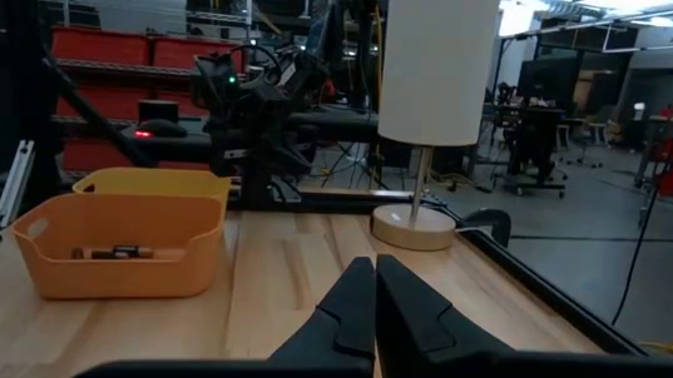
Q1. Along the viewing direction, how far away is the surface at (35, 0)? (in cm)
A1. 60.8 cm

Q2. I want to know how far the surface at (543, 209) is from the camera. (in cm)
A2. 410.8 cm

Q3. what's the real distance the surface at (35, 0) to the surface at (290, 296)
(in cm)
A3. 59.0 cm

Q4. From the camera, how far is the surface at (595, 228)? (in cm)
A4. 364.5 cm

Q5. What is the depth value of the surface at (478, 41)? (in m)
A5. 0.577 m

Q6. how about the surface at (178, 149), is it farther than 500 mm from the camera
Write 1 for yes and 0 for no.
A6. 1

